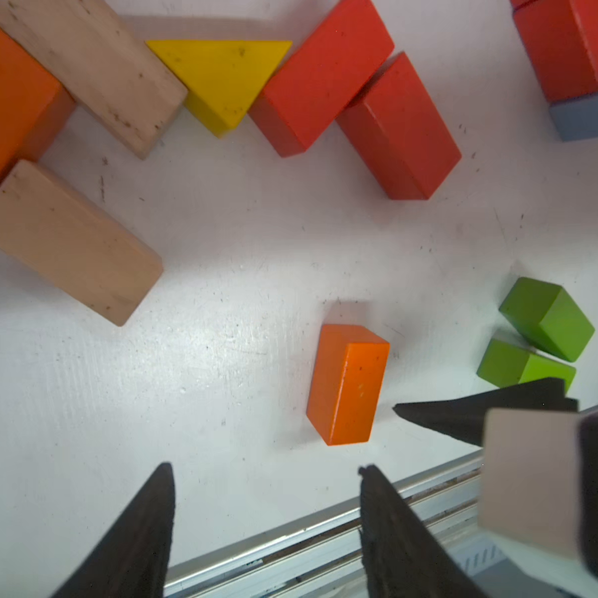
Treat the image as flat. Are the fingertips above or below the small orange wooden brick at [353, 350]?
below

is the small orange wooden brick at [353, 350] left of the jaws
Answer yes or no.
no

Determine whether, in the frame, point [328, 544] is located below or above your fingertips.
below

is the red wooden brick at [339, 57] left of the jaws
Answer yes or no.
no

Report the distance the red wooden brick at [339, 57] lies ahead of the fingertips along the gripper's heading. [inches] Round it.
~4 in

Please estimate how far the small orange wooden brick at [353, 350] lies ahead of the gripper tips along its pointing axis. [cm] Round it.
~8 cm

